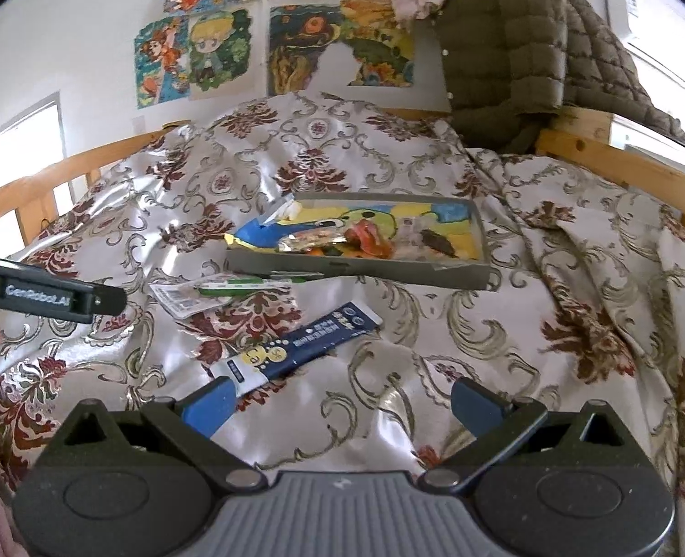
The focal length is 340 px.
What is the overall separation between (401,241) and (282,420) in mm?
277

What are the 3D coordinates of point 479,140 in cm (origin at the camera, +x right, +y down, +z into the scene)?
(36.6, -37.5, 80.2)

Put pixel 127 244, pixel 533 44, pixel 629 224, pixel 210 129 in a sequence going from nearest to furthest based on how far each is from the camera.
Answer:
1. pixel 629 224
2. pixel 127 244
3. pixel 533 44
4. pixel 210 129

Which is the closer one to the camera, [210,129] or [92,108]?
[210,129]

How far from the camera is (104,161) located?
2.219ft

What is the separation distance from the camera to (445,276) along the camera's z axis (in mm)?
371

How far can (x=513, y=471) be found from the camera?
0.167 feet

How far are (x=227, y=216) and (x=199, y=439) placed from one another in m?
0.555

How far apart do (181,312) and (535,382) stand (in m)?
0.348

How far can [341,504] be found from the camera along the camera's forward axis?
0.047 m

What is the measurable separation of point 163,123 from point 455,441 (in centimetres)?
138.7

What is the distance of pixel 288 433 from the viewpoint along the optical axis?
23.2 cm

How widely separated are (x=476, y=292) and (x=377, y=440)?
21.5 centimetres

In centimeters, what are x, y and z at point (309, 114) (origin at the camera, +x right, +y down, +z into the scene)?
(-8.4, -42.0, 79.1)

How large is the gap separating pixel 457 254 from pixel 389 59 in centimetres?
100.2

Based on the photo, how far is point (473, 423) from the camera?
0.101 meters

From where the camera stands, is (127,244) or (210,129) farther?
(210,129)

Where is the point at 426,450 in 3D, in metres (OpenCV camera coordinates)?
(0.058, 0.116, 0.204)

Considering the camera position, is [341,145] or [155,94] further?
[155,94]

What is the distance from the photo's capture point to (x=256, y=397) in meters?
0.259

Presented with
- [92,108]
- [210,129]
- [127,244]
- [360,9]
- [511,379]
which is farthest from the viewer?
[92,108]

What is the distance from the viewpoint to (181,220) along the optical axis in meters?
0.607

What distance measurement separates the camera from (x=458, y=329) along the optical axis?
31.6 centimetres
